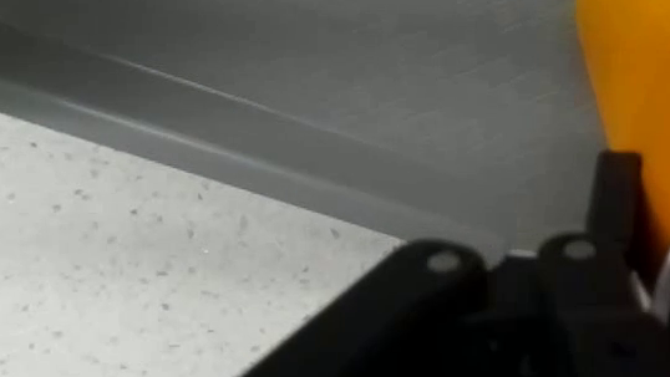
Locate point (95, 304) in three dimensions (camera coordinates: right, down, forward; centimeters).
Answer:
(-8.1, 3.9, 33.3)

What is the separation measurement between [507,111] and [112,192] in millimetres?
131

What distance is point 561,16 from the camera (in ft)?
0.823

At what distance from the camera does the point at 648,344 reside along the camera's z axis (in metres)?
0.096

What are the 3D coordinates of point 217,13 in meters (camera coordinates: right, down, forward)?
(-0.033, -0.051, 0.266)

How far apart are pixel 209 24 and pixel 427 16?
2.49 inches

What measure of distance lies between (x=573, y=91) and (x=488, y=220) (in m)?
0.048

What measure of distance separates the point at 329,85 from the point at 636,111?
123 mm

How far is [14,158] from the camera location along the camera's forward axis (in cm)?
30.6

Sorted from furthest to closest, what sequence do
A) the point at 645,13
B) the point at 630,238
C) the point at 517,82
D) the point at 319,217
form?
the point at 319,217 > the point at 517,82 > the point at 645,13 > the point at 630,238

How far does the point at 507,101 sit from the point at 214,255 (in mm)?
113

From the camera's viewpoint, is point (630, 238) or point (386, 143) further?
point (386, 143)

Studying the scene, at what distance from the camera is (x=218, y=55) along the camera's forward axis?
273mm

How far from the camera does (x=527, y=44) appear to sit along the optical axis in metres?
0.257

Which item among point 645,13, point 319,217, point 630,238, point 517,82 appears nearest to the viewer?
point 630,238

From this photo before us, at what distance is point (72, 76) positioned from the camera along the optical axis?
0.907 ft

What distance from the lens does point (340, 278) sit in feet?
1.030

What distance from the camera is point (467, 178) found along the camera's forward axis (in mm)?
283

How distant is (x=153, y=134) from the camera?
27.5cm

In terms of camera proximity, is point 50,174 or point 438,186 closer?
point 438,186

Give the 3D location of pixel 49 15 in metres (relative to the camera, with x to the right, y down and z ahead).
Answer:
(-0.082, -0.051, 0.275)

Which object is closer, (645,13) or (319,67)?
(645,13)

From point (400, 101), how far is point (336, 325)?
16.8cm
